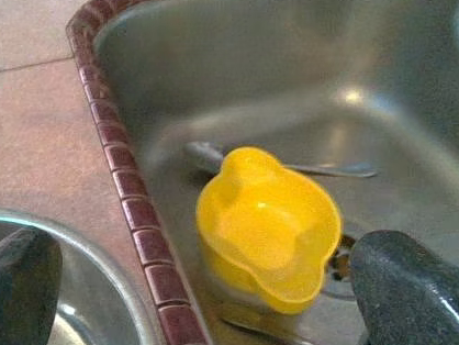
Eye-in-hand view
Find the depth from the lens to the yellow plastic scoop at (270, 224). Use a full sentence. The distance from the camera to the yellow plastic scoop at (270, 224) is 36.7 cm.
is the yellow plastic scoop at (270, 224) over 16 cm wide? no
